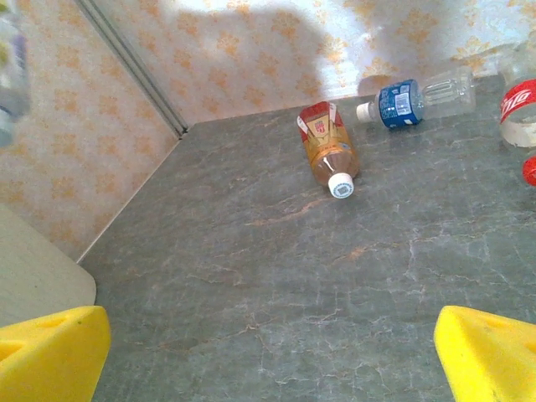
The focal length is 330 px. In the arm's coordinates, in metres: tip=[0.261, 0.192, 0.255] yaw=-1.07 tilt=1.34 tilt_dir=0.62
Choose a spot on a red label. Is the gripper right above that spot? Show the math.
Red label: pixel (522, 95)
Where the gripper would land: below the image
Offset right in the image ≈ 0.221 m
Offset up in the image ≈ 0.296 m
Image right, in the arm's axes = (cos(yaw), sin(yaw)) = (cos(-1.07), sin(-1.07)) = (0.480, -0.877)
Image up, in the arm's axes = (-sin(yaw), cos(yaw)) = (0.877, 0.480)
Move = offset right * image right + offset up * image up = 0.221 * (0.480, -0.877) + 0.296 * (0.877, 0.480) = (0.366, -0.052) m
New position = tip + move = (0.261, 0.192) + (0.366, -0.052) = (0.627, 0.140) m
Length of the move = sqrt(0.366^2 + (-0.052)^2) = 0.370 m
Lined up (within 0.02 m)? 0.370 >= 0.02, so no
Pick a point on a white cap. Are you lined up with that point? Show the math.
White cap: pixel (341, 183)
Where the gripper would land: below the image
Offset right in the image ≈ 0.005 m
Offset up in the image ≈ 0.275 m
Image right, in the arm's axes = (cos(yaw), sin(yaw)) = (cos(-1.07), sin(-1.07)) = (0.480, -0.877)
Image up, in the arm's axes = (-sin(yaw), cos(yaw)) = (0.877, 0.480)
Move = offset right * image right + offset up * image up = 0.005 * (0.480, -0.877) + 0.275 * (0.877, 0.480) = (0.244, 0.128) m
New position = tip + move = (0.261, 0.192) + (0.244, 0.128) = (0.505, 0.320) m
Length of the move = sqrt(0.244^2 + 0.128^2) = 0.276 m
Lined up (within 0.02 m)? 0.276 >= 0.02, so no
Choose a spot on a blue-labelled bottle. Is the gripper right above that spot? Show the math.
Blue-labelled bottle: pixel (400, 105)
Where the gripper would land: below the image
Offset right in the image ≈ 0.114 m
Offset up in the image ≈ 0.388 m
Image right, in the arm's axes = (cos(yaw), sin(yaw)) = (cos(-1.07), sin(-1.07)) = (0.480, -0.877)
Image up, in the arm's axes = (-sin(yaw), cos(yaw)) = (0.877, 0.480)
Move = offset right * image right + offset up * image up = 0.114 * (0.480, -0.877) + 0.388 * (0.877, 0.480) = (0.395, 0.086) m
New position = tip + move = (0.261, 0.192) + (0.395, 0.086) = (0.656, 0.278) m
Length of the move = sqrt(0.395^2 + 0.086^2) = 0.404 m
Lined up (within 0.02 m)? 0.404 >= 0.02, so no
